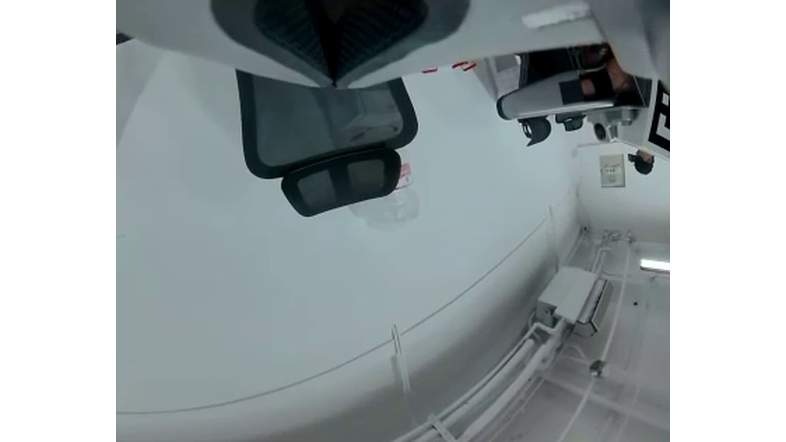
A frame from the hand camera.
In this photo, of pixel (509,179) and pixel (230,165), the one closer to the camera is pixel (230,165).
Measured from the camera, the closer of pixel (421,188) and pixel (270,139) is pixel (270,139).
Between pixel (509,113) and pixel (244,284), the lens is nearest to pixel (509,113).
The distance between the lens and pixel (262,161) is 52.9 centimetres.
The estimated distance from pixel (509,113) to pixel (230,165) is 101.4 centimetres.
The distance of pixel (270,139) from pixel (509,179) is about 214.5 centimetres.
